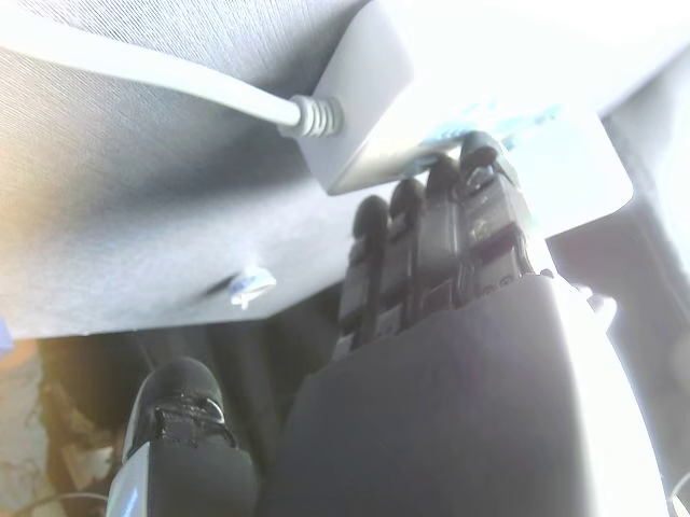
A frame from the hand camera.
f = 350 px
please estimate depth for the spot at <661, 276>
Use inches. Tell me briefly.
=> Maybe 20.9 inches.
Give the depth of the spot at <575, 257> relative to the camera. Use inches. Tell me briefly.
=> About 24.0 inches from the camera.
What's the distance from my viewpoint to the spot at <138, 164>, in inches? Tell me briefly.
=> Roughly 4.6 inches from the viewpoint.
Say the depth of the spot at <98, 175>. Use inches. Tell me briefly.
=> That's 4.4 inches.
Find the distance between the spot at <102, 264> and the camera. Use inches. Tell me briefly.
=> It's about 6.7 inches away.
